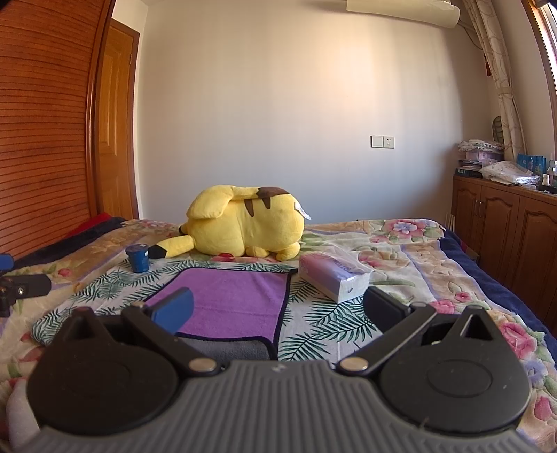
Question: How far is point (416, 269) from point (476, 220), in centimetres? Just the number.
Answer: 107

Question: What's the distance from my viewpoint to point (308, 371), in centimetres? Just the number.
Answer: 5

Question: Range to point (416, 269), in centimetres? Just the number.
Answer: 66

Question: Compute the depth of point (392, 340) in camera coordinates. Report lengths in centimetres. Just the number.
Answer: 6

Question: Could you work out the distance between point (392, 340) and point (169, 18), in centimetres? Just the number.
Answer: 256

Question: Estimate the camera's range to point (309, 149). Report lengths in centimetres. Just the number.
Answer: 170

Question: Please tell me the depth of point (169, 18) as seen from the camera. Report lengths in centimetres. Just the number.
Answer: 153

